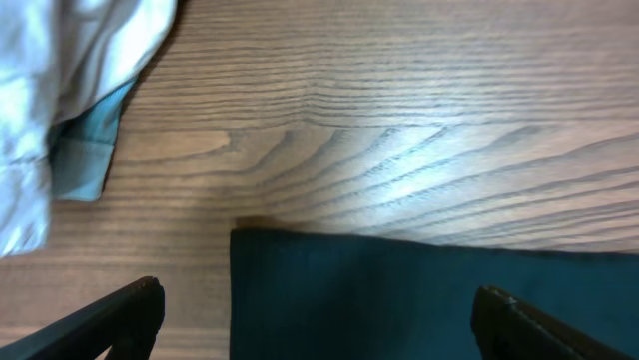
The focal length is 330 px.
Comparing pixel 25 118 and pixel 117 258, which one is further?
pixel 117 258

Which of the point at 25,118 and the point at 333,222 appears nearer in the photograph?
the point at 25,118

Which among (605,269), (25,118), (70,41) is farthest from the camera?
(605,269)

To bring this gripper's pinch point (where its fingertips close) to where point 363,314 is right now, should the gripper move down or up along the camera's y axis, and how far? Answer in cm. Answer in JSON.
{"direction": "down", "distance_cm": 4.7}

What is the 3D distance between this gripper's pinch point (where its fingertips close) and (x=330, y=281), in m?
0.105

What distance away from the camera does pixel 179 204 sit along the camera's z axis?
0.203m

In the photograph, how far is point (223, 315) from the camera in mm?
200

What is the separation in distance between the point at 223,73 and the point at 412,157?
0.420 feet

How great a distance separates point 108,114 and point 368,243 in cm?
17.2

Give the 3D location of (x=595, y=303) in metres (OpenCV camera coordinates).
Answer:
(0.160, 0.071, 0.186)

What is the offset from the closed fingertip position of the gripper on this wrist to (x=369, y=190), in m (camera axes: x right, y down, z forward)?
(0.031, -0.028, 0.101)

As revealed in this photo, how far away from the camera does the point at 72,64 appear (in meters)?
0.164

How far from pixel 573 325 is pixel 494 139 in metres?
0.118

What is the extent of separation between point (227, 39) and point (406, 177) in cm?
14.1

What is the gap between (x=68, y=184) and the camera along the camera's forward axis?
18.1 cm

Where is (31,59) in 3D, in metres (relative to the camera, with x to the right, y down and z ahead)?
(-0.113, -0.047, 0.125)

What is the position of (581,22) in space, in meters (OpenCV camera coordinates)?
(0.154, -0.093, 0.189)

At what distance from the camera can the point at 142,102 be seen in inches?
8.08

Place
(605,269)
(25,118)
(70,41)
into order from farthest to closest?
(605,269)
(70,41)
(25,118)

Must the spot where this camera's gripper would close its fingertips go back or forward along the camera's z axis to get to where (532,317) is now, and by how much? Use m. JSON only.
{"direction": "back", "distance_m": 0.024}

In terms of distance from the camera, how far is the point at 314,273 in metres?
0.197

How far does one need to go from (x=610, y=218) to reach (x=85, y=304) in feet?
1.069

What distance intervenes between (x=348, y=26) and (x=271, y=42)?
0.049 m

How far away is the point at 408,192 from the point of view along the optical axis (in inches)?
7.65

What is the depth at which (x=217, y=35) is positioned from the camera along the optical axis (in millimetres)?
203

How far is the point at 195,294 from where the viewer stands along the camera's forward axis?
202 millimetres
